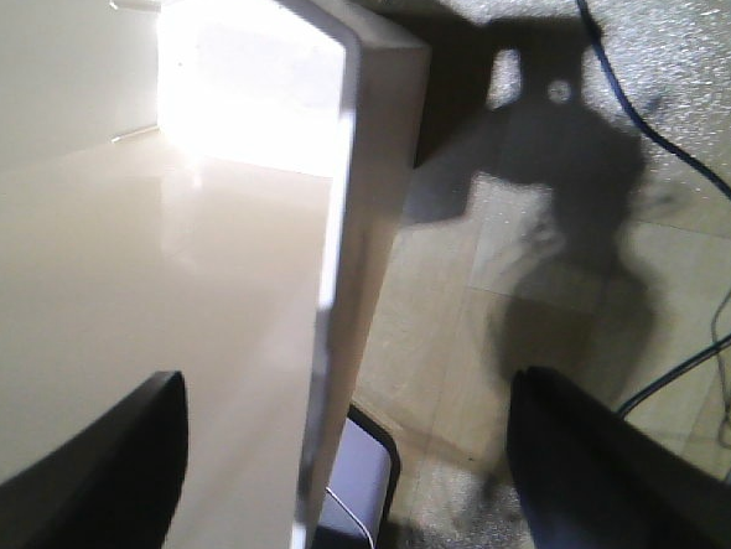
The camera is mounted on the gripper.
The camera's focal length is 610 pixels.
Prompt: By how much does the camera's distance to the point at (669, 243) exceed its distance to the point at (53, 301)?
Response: 32 cm

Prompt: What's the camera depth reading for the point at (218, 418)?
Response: 28 cm

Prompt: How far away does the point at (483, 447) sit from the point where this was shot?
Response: 77 cm

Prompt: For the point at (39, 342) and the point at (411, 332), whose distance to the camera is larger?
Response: the point at (411, 332)

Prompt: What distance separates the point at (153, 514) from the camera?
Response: 10 cm

